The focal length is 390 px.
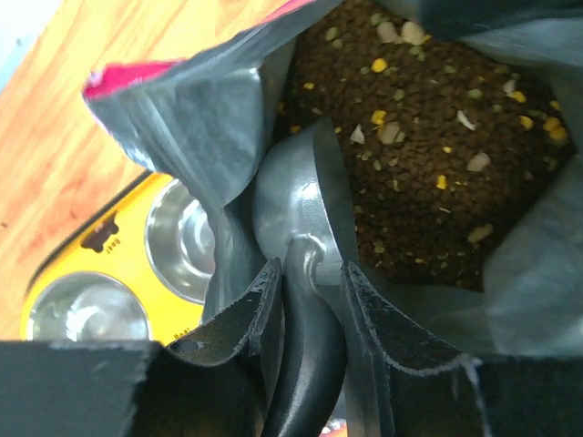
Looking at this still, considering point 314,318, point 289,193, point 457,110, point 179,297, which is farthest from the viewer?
point 179,297

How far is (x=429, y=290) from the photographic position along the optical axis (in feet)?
1.010

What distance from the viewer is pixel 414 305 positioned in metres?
0.286

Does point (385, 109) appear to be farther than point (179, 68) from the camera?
Yes

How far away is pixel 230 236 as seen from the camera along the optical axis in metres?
0.162

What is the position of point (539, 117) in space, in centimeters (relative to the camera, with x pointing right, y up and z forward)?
(18.4, 7.5, 27.8)

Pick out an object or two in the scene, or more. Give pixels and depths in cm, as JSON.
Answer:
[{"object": "grey metal scoop", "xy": [301, 206], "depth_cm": 16.1}]

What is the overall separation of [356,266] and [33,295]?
1.393ft

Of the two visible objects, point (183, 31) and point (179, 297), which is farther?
point (183, 31)

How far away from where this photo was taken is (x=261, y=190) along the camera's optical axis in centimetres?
16.9

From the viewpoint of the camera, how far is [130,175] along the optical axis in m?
0.459

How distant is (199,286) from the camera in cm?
41.7

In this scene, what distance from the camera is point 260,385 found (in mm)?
79

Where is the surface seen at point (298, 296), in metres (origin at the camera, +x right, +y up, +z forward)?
(0.002, -0.024, 0.122)

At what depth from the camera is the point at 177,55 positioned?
44.8cm

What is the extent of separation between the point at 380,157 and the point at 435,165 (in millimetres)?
43

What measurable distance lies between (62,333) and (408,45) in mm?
457

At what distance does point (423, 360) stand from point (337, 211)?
10.4 cm
